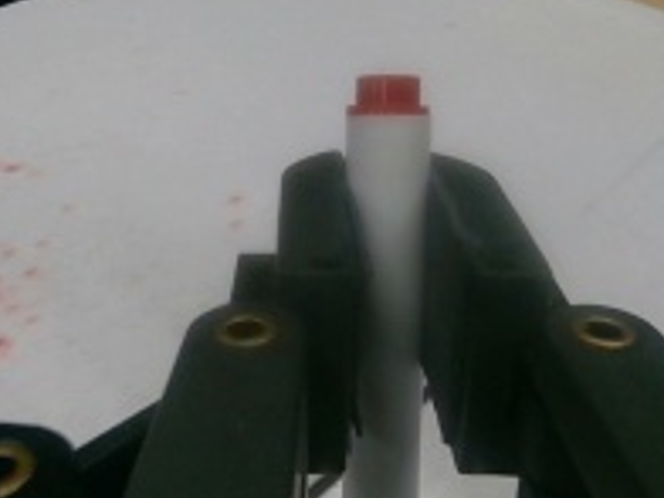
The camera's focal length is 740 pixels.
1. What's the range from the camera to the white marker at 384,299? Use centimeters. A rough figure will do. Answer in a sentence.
The white marker at 384,299 is at a depth of 9 centimeters.
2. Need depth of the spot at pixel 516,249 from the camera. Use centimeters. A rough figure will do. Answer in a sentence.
Measured from the camera, the spot at pixel 516,249 is 8 centimeters away.
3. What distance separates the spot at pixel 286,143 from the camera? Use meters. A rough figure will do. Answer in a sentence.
Relative to the camera, the spot at pixel 286,143 sits at a depth of 0.26 meters.
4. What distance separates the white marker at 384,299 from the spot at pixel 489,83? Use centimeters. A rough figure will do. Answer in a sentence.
The 3D distance between the white marker at 384,299 and the spot at pixel 489,83 comes to 22 centimeters.
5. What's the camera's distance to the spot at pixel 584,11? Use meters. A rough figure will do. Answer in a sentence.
The estimated depth of the spot at pixel 584,11 from the camera is 0.34 meters.
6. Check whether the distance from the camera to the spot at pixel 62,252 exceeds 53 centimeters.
No
